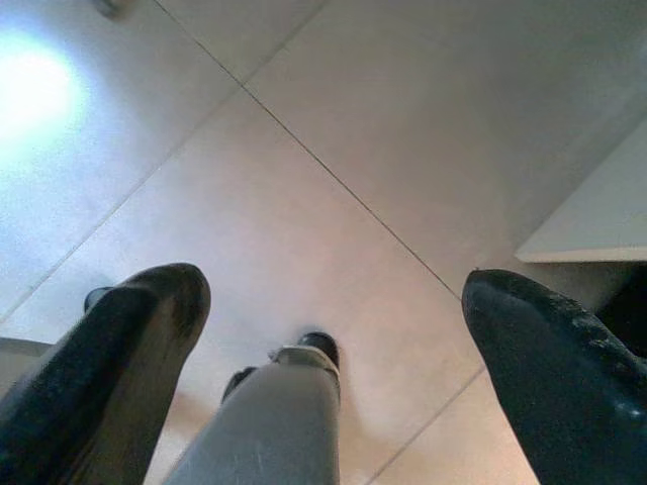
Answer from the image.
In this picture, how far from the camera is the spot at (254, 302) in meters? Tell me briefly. 0.612 metres from the camera.
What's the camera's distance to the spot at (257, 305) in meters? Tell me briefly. Looks like 0.611 metres.
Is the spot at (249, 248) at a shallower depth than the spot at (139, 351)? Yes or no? no
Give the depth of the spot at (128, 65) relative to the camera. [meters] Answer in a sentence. I'd estimate 0.649 metres.
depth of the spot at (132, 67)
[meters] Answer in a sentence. I'd say 0.649 metres.
